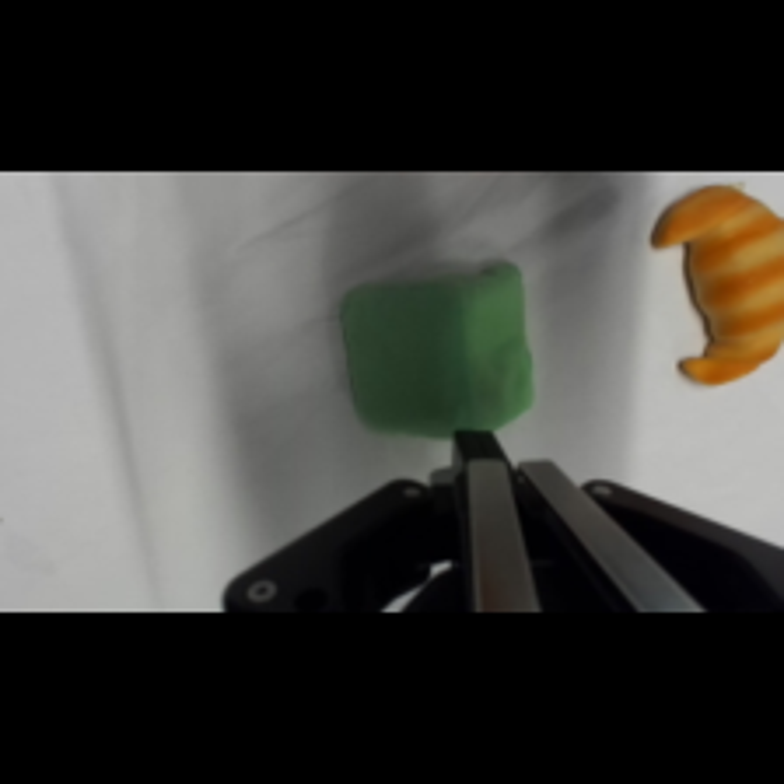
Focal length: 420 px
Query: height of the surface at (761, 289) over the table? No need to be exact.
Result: Approx. 23 mm
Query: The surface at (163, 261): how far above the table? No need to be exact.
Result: Approx. 0 mm
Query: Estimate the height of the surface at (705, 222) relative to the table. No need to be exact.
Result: Approx. 16 mm
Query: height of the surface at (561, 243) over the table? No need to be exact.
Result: Approx. 0 mm
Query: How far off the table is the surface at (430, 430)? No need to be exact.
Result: Approx. 35 mm
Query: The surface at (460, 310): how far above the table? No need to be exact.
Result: Approx. 39 mm
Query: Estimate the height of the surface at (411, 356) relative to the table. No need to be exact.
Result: Approx. 31 mm
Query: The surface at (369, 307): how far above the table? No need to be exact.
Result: Approx. 17 mm
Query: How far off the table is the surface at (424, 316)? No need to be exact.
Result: Approx. 35 mm
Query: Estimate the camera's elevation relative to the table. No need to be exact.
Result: Approx. 235 mm
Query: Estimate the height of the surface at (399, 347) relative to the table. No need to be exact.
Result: Approx. 28 mm
